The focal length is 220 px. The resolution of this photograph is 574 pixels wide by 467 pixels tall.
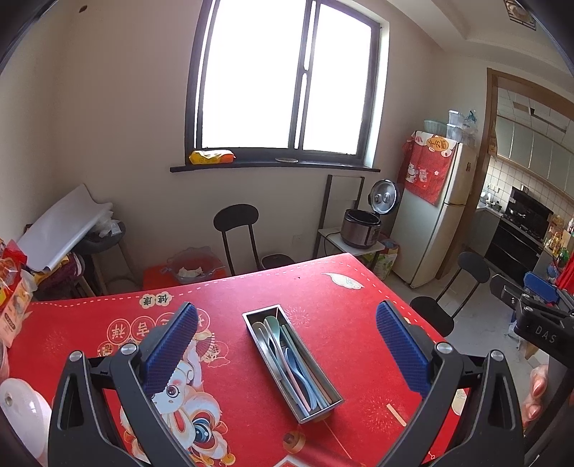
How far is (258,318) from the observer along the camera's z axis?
50.8 centimetres

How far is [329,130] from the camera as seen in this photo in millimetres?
1520

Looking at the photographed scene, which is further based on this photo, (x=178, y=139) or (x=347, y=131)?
(x=347, y=131)

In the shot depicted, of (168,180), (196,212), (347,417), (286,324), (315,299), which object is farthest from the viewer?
(196,212)

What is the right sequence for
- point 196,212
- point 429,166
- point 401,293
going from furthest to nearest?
point 401,293
point 429,166
point 196,212

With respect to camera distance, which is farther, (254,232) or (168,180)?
(254,232)

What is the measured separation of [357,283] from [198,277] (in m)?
0.899

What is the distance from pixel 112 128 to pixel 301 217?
1382mm

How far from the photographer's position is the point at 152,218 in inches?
43.76

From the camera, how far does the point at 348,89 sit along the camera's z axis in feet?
4.558

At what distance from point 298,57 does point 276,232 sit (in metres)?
1.262

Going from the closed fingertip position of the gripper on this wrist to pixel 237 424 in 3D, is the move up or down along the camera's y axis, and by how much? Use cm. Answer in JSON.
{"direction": "down", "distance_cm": 30.4}

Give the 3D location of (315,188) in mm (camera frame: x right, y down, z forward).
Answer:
(217, -363, 1528)

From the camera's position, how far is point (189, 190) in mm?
1148

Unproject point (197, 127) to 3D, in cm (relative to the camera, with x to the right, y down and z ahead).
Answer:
(-50.8, -64.8, 109.5)

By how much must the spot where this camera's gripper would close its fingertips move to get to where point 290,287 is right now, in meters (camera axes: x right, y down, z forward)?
(0.016, 0.110, 0.521)

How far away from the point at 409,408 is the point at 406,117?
2.084 m

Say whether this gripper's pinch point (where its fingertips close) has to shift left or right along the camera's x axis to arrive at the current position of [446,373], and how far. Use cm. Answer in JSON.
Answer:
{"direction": "right", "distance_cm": 5.3}

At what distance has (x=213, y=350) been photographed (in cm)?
43.3

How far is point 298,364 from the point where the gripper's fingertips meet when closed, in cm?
36.5

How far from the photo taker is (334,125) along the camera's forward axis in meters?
1.508

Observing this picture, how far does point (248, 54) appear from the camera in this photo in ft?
3.216

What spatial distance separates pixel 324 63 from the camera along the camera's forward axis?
120.2 centimetres

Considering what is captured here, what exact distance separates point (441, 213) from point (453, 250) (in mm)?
713

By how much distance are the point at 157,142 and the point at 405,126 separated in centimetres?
195.4

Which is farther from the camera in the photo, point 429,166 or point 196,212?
point 429,166

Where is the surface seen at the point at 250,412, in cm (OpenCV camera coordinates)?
(-6.5, 32.7, 31.9)
